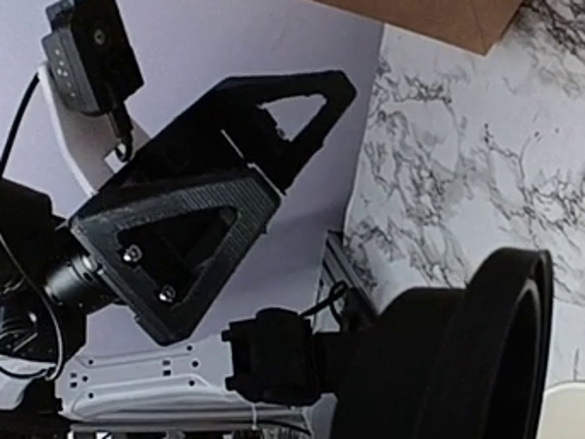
| camera range to the spot at pixel (x=40, y=246) (mm) | 294 |
| farther from viewpoint the spot at pixel (x=478, y=378) vs the spot at pixel (x=295, y=299) | spot at pixel (x=295, y=299) |
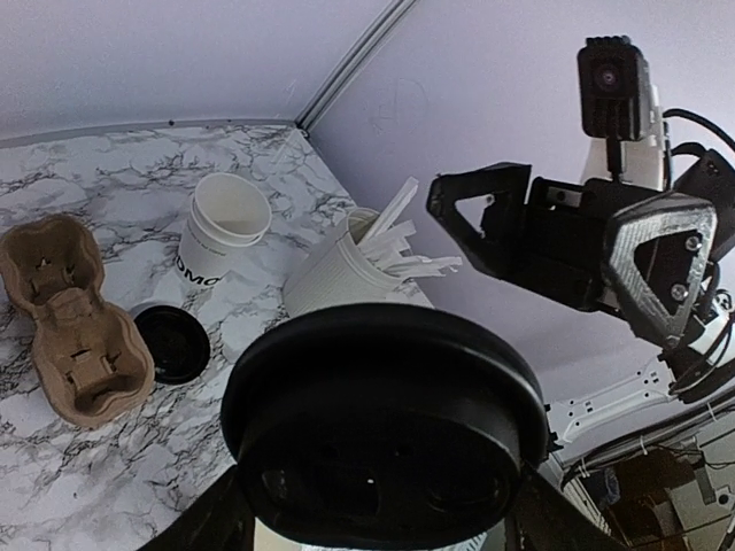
| camera range to the spot at pixel (x=618, y=282) (mm) | 108 |
| farther from viewpoint the spot at pixel (x=589, y=287) vs the spot at pixel (x=86, y=452) | spot at pixel (x=86, y=452) |
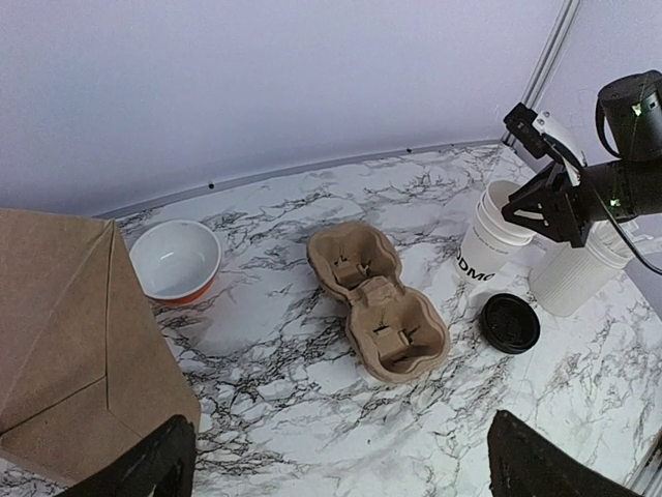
| camera range to the spot at pixel (x=549, y=343) (mm) | 443 |
| farther from viewpoint the spot at pixel (x=294, y=270) vs the spot at pixel (x=537, y=467) | spot at pixel (x=294, y=270) |
